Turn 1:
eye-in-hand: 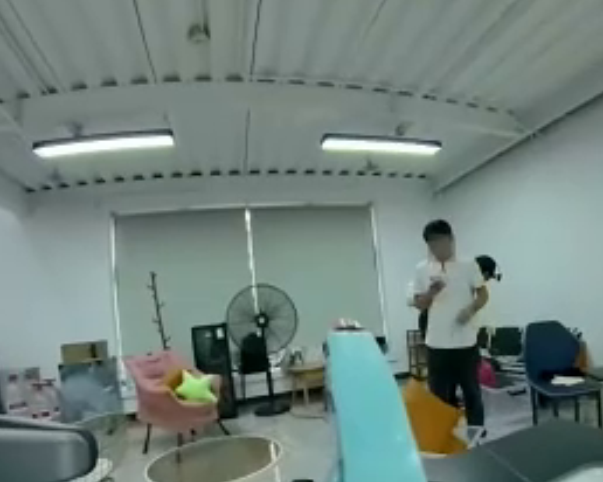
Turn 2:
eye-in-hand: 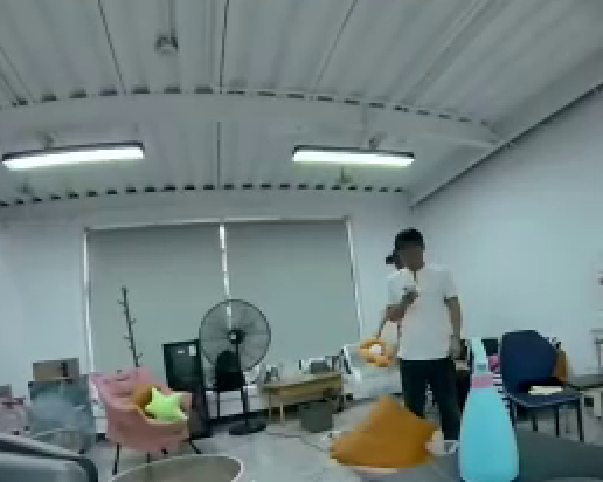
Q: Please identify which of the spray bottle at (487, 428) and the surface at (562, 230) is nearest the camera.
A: Looks like the spray bottle at (487, 428).
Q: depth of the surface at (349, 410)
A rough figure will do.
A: About 3.8 m from the camera.
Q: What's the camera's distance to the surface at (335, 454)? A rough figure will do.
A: 1.6 m or so.
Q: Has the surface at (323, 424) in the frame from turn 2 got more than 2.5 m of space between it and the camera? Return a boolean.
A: true
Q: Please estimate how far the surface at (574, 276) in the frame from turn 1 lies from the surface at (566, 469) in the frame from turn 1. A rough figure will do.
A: approx 3.2 m
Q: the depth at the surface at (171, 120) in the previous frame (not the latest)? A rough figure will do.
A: Depth: 3.3 m.
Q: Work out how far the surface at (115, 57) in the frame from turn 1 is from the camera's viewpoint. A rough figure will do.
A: It's roughly 2.4 m from the lens.
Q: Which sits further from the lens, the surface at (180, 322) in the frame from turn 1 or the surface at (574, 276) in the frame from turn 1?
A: The surface at (180, 322) in the frame from turn 1 is the farther one.
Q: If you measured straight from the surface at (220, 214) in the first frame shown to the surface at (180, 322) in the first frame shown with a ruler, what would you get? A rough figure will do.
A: Just about 1.5 m.
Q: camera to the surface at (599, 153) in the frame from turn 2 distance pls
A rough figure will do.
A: The depth is 2.4 m.
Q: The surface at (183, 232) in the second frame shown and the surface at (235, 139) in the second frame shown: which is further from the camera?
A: The surface at (183, 232) in the second frame shown is further.
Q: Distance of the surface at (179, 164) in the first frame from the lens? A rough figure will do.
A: Estimated at 4.3 m.
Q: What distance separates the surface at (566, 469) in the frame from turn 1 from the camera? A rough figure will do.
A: It's 0.4 m away.
